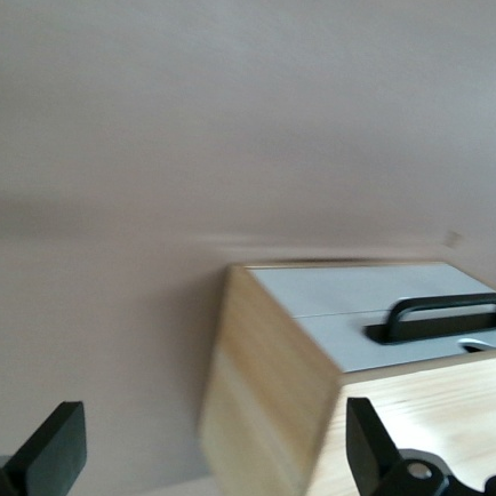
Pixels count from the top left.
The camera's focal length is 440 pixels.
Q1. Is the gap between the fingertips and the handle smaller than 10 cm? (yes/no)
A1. No

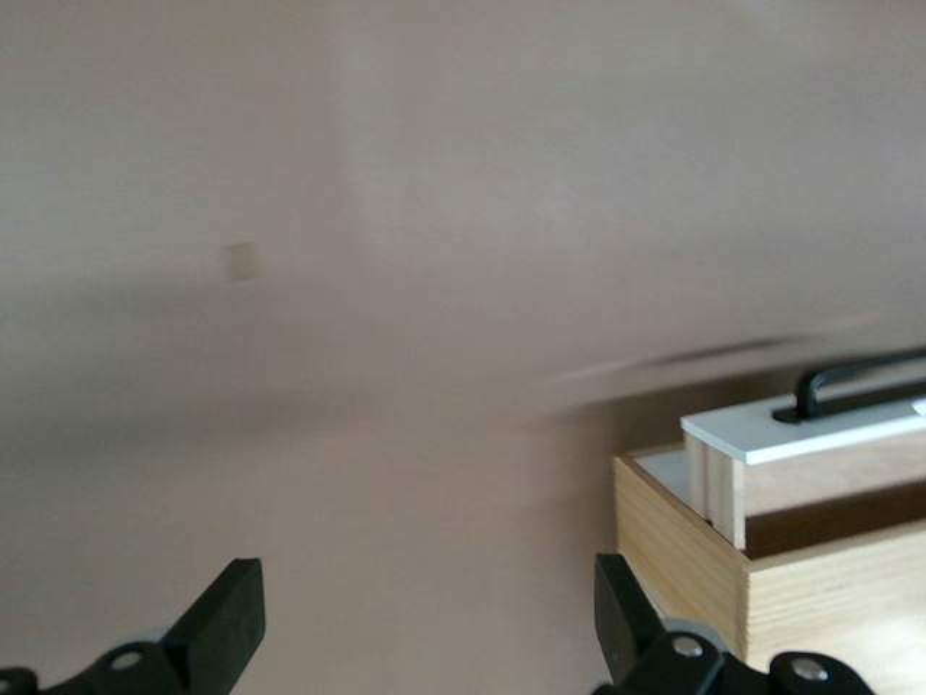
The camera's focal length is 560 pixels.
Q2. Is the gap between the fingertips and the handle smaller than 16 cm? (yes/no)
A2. No

